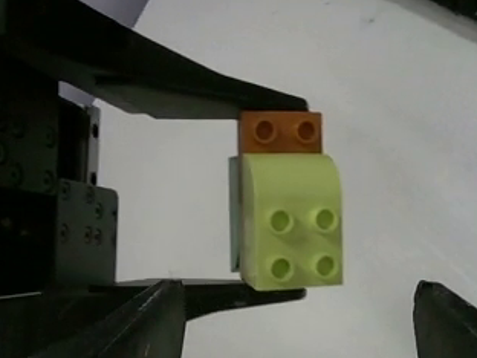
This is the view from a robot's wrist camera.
With scissors working down from the picture's top, which of the orange-brown brick at column 263, row 130 or the green brick at column 291, row 192 do they reach first?
the orange-brown brick
Tearing strips off a print of this image starting at its top, which of the orange-brown brick at column 263, row 130 or the green brick at column 291, row 192 is torn away first?
the orange-brown brick
